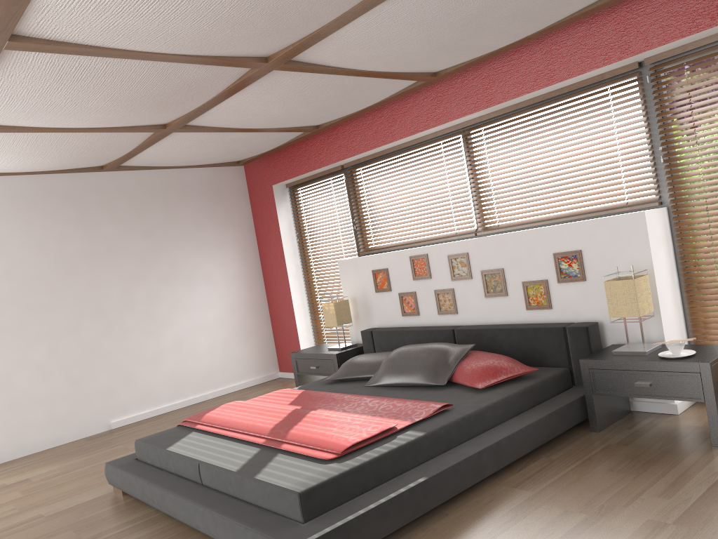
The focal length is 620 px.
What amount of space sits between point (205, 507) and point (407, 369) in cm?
166

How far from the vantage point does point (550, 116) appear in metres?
4.34

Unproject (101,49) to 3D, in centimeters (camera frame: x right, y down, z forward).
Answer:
(-119, -101, 287)

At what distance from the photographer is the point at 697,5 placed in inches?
131

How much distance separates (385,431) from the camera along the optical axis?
10.2ft

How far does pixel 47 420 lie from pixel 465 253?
3.92m

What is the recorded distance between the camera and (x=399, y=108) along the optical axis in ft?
16.7

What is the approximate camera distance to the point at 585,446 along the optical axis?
3.36 m

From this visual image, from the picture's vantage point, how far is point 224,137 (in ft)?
16.7

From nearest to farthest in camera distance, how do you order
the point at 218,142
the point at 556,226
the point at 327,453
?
the point at 327,453
the point at 556,226
the point at 218,142

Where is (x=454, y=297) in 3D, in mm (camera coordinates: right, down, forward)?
(737, 213, 4787)

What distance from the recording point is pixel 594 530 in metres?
2.46

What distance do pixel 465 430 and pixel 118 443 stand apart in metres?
3.33

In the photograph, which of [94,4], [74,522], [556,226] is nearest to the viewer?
[94,4]

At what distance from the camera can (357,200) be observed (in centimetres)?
597

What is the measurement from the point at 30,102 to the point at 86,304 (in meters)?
2.80

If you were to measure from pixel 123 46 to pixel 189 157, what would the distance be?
2.66 metres

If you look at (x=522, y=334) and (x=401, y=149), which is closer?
(x=522, y=334)

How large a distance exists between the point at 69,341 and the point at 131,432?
1.01 m

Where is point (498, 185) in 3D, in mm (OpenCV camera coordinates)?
(1063, -640, 4751)

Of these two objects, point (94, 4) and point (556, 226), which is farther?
point (556, 226)

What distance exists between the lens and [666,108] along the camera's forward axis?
12.1ft

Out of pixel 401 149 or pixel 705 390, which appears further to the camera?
pixel 401 149
